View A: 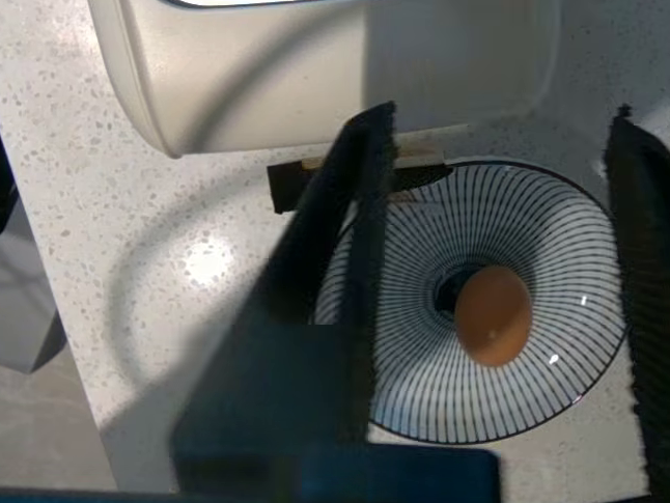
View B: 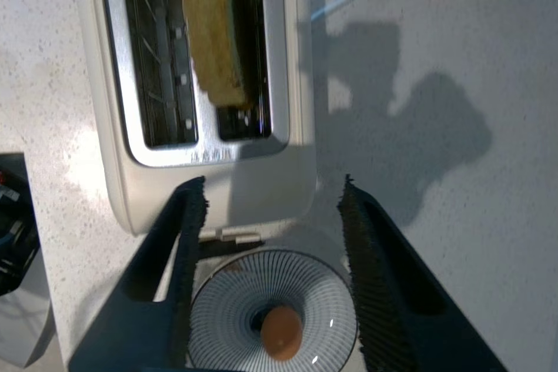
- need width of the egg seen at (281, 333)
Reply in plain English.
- To fit around the egg seen at (281, 333), the fingers should spread 40 mm.
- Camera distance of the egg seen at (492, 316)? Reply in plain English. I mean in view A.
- The estimated depth of the egg seen at (492, 316) from the camera is 343 mm.
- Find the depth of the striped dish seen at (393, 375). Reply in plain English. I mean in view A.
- The striped dish seen at (393, 375) appears at a camera distance of 378 mm.
